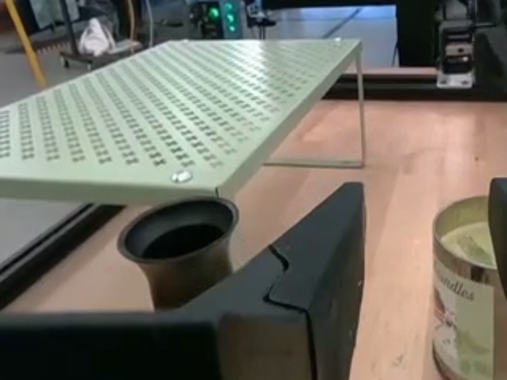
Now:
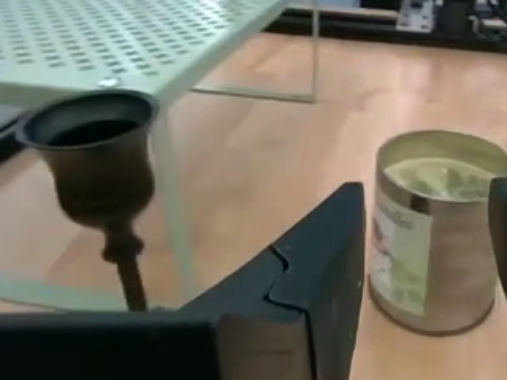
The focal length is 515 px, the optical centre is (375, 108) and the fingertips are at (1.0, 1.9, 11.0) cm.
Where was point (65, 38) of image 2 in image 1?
[137, 133]
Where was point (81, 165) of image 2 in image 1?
[174, 274]
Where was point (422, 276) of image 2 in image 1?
[487, 347]
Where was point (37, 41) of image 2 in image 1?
[113, 138]
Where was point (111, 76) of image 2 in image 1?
[182, 170]
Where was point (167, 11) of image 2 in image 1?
[224, 98]
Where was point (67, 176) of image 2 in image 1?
[165, 285]
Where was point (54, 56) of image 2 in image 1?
[129, 152]
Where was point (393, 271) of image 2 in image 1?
[458, 342]
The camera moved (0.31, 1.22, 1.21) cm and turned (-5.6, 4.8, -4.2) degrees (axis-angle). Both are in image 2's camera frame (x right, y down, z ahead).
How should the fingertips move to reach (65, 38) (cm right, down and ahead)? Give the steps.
Match in image 1: (137, 133)
Lens distortion: small
With the camera's turn undone = (137, 133) rotated by (5.6, -4.8, 4.2) degrees = (83, 63)
Disparity in y = 63 - 38 = 25 px
Pixels from centre = 63 - 108 = -45 px
Depth = (focal length · move down - pixels from centre · move ahead) / disparity = (515 · 1.22 - (-45) · 1.21) / 25 = (628.3 - (-54.45)) / 25 = 682.75 / 25 = 27.3 cm
Right of the camera ≈ -16.6 cm
Down from the camera ≈ -3.7 cm
From the fingertips = (right, down, depth) - fingertips = (-16.6, -3.7, 27.3) - (1.0, 1.9, 11.0) = (-17.6, -5.6, 16.3) cm
If I closed now, would that point be between the fingertips? no
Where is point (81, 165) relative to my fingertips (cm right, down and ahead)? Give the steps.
Match in image 1: (174, 274)
Lens distortion: small
With the camera's turn undone = (174, 274) rotated by (5.6, -4.8, 4.2) degrees = (118, 208)
Disparity in y = 208 - 165 = 43 px
Pixels from centre = 208 - 108 = 100 px
Depth = (focal length · move down - pixels from centre · move ahead) / disparity = (515 · 1.22 - 100 · 1.21) / 43 = (628.3 - 121) / 43 = 507.3 / 43 = 11.8 cm
Right of the camera = (x - centre x) · depth / focal length = (81 - 375) · 11.8 / 515 = -6.7 cm
Down from the camera = (y - centre y) · depth / focal length = (165 - 108) · 11.8 / 515 = 1.3 cm
From the fingertips = (right, down, depth) - fingertips = (-6.7, 1.3, 11.8) - (1.0, 1.9, 11.0) = (-7.7, -0.6, 0.8) cm
If I closed now, would that point be between the fingertips? no
